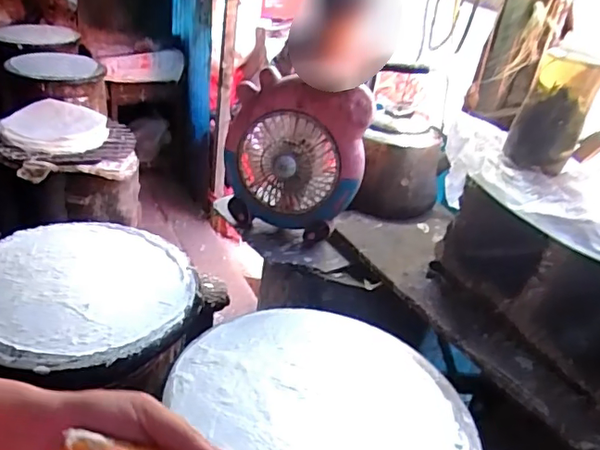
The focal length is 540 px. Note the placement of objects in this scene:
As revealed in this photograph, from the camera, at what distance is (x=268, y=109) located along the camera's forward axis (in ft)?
3.194

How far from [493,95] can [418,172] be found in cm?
26.2

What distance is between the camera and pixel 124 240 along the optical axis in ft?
3.064

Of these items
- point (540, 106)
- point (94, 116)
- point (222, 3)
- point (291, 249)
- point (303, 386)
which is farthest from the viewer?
point (222, 3)

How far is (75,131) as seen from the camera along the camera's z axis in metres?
1.755

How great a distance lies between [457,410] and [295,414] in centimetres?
21.3

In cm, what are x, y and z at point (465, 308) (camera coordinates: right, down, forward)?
(26.5, 13.7, 91.6)

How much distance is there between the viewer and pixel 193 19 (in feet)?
8.549

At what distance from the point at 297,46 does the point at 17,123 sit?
0.990 m

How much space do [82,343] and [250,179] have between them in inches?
17.43

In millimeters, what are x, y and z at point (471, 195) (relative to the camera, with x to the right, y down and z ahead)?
(272, -46, 911)

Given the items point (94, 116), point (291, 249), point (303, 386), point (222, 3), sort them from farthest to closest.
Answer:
point (222, 3)
point (94, 116)
point (291, 249)
point (303, 386)

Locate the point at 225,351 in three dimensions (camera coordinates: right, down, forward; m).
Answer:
(-0.102, 0.172, 0.726)

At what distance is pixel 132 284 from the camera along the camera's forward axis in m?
0.815

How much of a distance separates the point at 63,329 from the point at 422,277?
603 mm

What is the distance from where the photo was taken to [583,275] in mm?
766

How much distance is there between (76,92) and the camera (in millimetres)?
1992

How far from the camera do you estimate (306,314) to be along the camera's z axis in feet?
2.729

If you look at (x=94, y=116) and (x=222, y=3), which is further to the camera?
(x=222, y=3)

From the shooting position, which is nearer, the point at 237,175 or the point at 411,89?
the point at 237,175

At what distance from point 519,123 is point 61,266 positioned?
75.4 centimetres

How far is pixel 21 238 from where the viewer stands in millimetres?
907

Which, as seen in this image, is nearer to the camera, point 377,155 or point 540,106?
point 540,106
